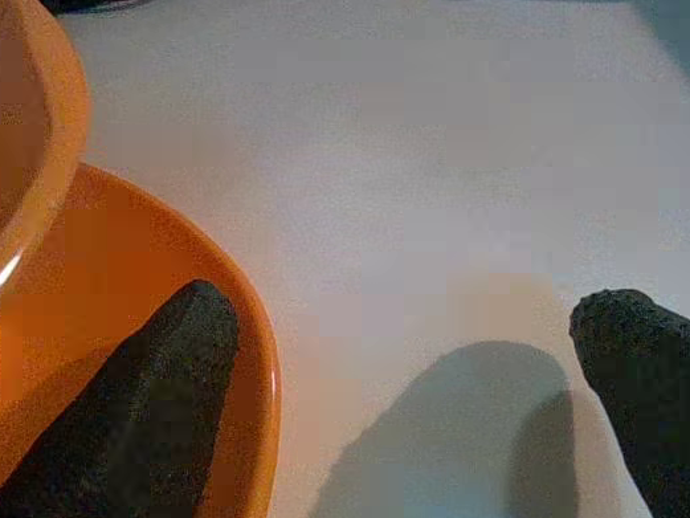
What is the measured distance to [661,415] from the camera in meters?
0.074

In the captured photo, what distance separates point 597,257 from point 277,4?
0.198 meters

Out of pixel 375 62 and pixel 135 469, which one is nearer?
pixel 135 469

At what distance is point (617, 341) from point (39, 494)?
3.34 inches

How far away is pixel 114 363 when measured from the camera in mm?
73

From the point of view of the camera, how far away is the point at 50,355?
12.2cm

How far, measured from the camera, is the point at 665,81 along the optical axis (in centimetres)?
18.5

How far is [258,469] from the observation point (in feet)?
0.284

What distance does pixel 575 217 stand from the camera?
14.4 centimetres

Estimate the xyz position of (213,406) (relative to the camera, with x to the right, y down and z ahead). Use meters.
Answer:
(-0.021, 0.023, 0.084)

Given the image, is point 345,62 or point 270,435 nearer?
point 270,435

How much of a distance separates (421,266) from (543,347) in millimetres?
37

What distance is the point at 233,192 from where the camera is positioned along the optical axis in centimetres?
16.6

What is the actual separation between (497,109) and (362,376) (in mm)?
112

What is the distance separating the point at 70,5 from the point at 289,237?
0.211 metres

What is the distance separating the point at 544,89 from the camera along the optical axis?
18.8 cm

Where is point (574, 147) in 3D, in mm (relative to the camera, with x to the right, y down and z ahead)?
(72, -35, 164)

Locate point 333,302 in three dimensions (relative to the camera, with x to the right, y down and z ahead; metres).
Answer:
(-0.003, 0.011, 0.133)

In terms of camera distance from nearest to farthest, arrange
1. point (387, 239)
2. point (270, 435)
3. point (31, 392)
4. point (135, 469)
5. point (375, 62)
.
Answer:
point (135, 469) → point (270, 435) → point (31, 392) → point (387, 239) → point (375, 62)

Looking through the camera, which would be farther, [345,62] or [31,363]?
[345,62]

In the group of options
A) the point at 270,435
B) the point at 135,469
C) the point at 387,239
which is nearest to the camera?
the point at 135,469

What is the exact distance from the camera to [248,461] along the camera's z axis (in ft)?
0.287

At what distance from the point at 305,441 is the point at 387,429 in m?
0.017
